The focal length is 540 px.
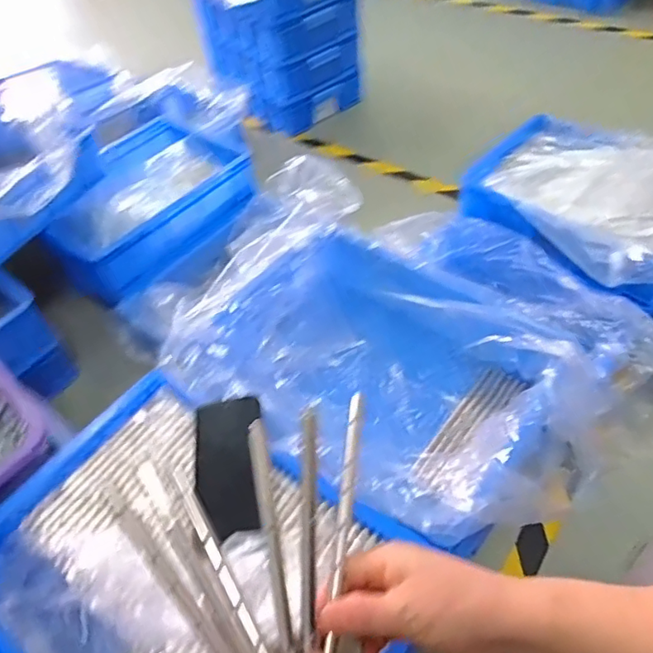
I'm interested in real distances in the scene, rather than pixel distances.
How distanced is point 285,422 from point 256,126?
1.23 meters

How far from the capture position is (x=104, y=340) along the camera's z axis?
45.92 inches

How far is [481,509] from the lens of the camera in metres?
0.52

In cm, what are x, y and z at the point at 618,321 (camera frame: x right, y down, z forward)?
(48.8, -0.9, 90.0)

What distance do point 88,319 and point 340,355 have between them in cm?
63.8

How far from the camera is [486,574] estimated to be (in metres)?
0.32

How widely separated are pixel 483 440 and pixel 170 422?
356 millimetres

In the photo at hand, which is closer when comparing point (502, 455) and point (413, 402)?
point (502, 455)

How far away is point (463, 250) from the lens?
1053mm

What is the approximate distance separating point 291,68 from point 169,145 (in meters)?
0.44

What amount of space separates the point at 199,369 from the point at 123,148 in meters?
0.76

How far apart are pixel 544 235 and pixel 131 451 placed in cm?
74.8

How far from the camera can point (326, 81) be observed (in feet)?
5.24

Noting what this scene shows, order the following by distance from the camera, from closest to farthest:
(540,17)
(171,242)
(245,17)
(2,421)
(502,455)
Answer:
1. (502,455)
2. (2,421)
3. (171,242)
4. (245,17)
5. (540,17)

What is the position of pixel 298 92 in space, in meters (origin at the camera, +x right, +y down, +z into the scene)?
(-0.078, -0.664, 1.528)

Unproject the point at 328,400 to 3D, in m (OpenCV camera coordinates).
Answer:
(0.003, 0.099, 0.718)

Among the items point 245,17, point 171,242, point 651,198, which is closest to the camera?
point 651,198

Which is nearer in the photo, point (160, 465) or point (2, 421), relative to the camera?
point (160, 465)

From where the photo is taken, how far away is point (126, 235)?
3.443 ft

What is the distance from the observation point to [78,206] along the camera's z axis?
1138mm

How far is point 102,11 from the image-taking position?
207.6 cm

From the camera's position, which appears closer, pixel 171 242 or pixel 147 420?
pixel 147 420

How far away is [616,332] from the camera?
89.3 centimetres
